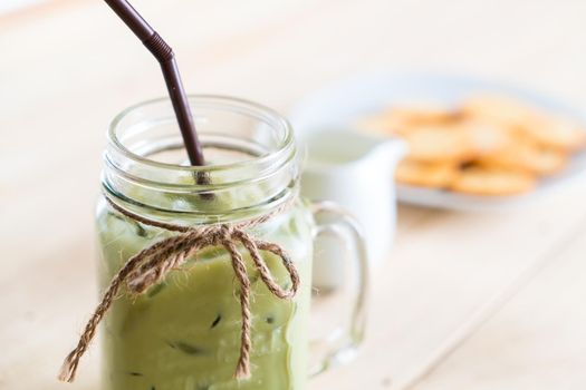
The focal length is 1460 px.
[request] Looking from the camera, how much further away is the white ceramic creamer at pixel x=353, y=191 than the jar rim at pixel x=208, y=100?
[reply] 8.8 centimetres
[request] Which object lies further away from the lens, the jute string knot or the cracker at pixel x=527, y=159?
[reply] The cracker
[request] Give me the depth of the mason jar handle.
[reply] 61.2 centimetres
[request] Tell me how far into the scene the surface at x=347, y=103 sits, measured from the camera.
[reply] 83.5 centimetres
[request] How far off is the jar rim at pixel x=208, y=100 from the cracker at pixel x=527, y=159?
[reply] 25.0 centimetres
